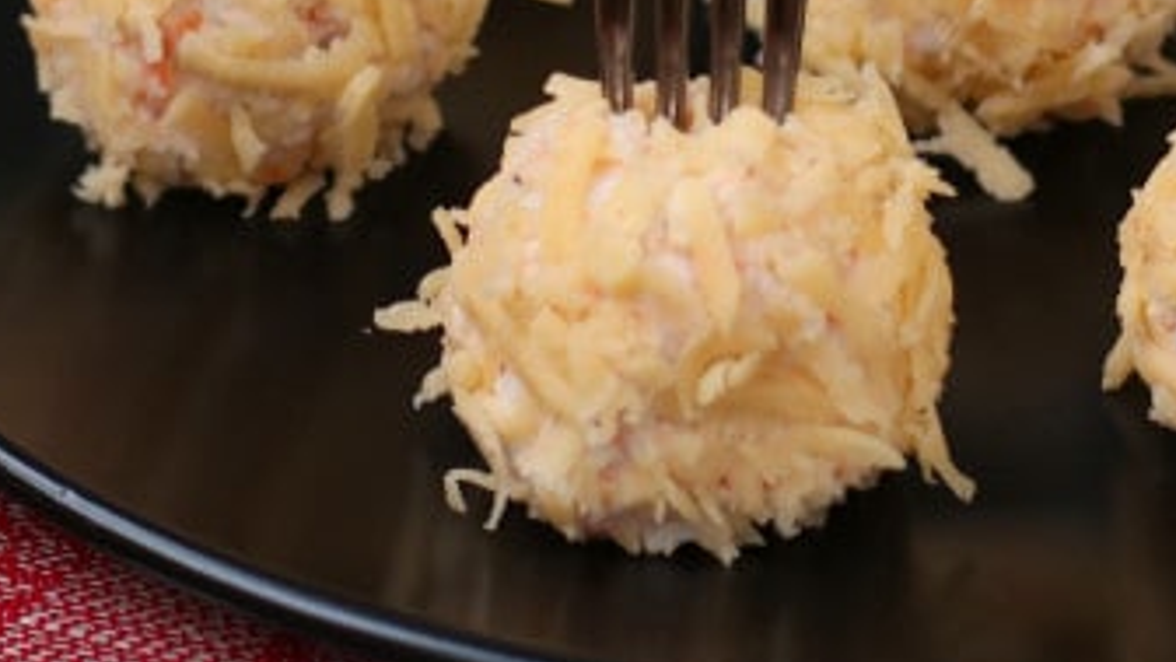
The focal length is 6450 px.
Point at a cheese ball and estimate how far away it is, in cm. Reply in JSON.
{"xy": [694, 316], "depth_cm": 48.8}
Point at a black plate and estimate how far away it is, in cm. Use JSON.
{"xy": [1079, 488], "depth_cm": 50.2}
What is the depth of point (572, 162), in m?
0.498
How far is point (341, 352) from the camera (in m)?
0.520
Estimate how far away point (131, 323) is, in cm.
52.3
